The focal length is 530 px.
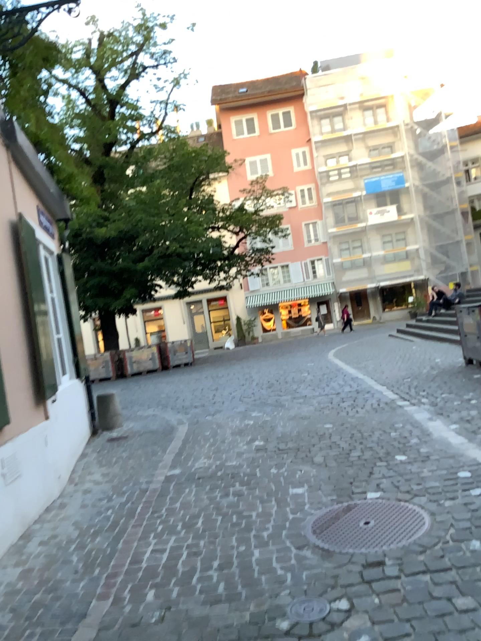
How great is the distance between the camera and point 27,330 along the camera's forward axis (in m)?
4.28

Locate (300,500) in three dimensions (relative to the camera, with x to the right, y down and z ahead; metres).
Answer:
(0.40, 1.24, 3.52)

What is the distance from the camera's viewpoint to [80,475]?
4.70 metres

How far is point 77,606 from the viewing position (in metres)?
2.61

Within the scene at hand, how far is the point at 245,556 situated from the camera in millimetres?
2867

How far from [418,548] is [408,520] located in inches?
12.5

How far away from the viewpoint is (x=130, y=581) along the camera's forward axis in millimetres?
2795

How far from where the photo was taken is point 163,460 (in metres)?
4.89

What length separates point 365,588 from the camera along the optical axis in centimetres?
240

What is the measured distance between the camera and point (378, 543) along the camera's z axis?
280 centimetres

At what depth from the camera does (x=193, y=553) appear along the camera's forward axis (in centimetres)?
299

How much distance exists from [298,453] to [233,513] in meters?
1.24

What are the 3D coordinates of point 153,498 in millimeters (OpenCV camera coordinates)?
(-646, 1381, 3977)

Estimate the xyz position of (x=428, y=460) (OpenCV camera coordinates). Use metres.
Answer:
(1.41, 1.10, 3.97)

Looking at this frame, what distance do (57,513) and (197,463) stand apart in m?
1.25
